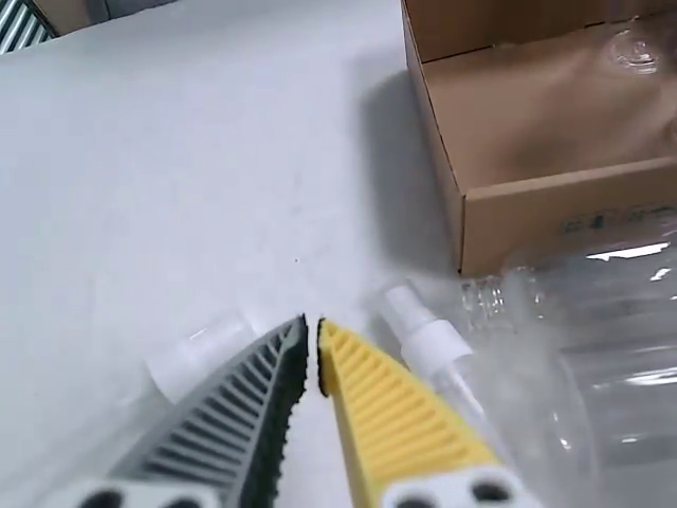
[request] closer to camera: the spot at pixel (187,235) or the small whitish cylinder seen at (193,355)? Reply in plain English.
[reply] The small whitish cylinder seen at (193,355).
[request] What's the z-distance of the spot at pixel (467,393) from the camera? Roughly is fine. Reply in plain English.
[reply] The depth is 164mm.
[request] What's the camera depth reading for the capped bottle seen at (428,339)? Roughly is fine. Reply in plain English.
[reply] I'd estimate 165mm.
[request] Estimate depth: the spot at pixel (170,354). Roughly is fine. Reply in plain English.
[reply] 196mm, roughly.
